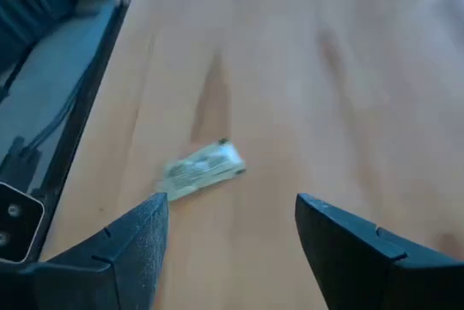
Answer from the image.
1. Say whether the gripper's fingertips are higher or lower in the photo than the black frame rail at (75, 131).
lower
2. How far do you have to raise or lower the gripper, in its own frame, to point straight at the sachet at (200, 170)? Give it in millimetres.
down 25 mm
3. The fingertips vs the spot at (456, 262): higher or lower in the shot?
higher
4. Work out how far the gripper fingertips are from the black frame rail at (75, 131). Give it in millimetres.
~216 mm
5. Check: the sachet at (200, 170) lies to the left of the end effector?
yes
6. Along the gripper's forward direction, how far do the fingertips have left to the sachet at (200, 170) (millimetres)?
~91 mm
